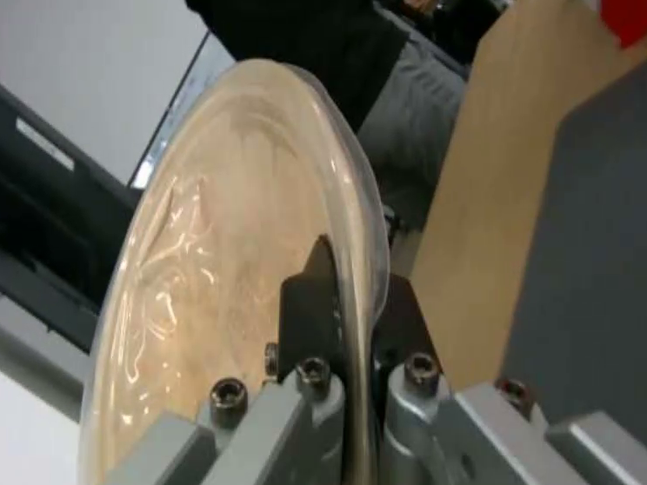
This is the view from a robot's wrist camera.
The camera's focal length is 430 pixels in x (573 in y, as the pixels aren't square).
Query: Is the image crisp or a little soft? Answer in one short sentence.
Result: The image is a little soft, especially in the background.
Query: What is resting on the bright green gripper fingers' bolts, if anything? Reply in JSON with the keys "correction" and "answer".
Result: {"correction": "The gripper parts are grey and black, not bright green.", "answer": "Nothing is resting on the bolts."}
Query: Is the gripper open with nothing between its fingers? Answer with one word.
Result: No
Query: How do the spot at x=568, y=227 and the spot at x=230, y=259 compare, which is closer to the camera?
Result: the spot at x=230, y=259
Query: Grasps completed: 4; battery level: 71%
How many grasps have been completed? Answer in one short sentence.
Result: 4 grasps have been completed.
